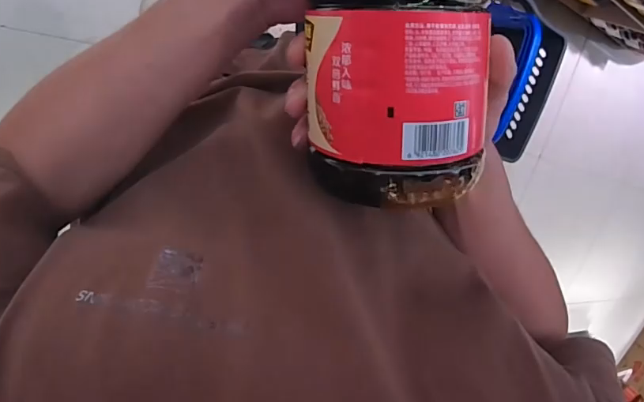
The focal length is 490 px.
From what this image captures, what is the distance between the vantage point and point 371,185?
0.771ft

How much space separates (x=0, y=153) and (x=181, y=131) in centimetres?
14.9

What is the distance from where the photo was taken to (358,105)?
221mm

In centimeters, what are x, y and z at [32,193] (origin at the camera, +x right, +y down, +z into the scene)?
(-17.9, -0.2, 26.2)

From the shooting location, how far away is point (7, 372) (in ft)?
0.46

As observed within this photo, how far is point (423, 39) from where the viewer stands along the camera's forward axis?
202 mm

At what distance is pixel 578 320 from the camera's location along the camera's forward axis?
152.22 inches

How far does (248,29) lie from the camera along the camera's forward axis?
291mm

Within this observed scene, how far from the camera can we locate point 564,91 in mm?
2091

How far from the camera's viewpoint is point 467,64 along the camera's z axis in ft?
0.70

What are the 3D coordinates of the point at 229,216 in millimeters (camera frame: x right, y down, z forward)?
(-47, 8, 244)

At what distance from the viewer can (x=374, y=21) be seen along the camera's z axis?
0.20m

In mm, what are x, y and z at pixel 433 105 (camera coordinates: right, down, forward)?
(51, -43, 215)
